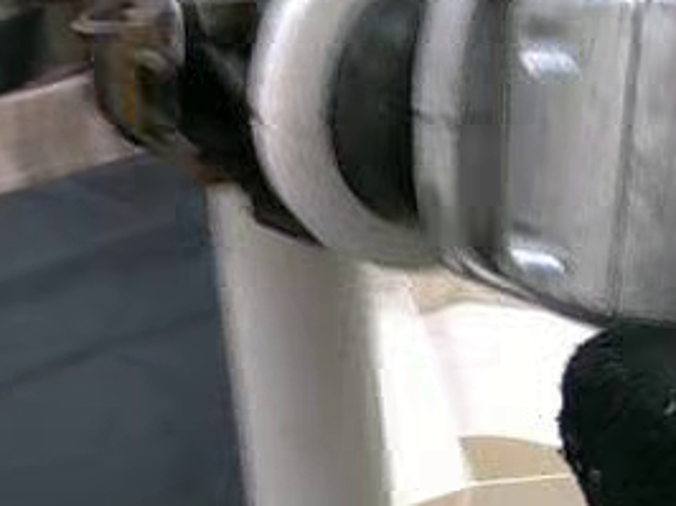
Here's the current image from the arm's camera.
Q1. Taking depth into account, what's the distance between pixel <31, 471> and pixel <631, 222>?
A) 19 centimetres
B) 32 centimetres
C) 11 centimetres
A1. B

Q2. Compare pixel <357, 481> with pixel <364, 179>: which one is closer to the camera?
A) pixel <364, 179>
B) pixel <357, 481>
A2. A

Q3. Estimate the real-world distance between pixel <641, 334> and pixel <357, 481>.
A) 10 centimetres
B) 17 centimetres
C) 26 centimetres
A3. B

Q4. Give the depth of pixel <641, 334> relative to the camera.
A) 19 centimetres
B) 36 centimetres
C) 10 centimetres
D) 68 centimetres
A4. C

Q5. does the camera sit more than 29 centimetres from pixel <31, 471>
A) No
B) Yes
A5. B

